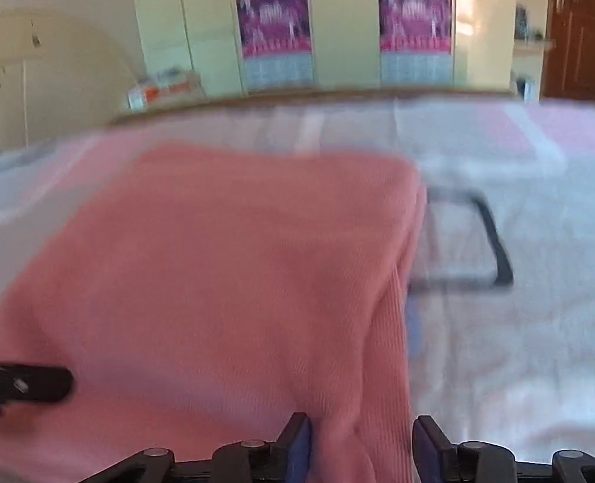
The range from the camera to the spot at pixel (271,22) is 224 cm.
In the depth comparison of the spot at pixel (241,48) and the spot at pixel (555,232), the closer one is the spot at pixel (555,232).
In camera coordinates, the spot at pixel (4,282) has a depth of 30 cm.
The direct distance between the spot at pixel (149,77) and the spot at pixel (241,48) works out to 58 cm.
